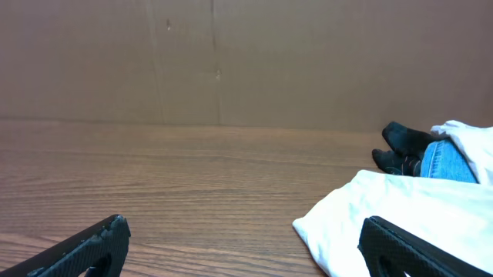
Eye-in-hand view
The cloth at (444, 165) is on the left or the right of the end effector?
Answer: Right
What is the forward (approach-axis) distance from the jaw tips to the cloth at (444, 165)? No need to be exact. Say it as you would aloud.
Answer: Twenty-five centimetres
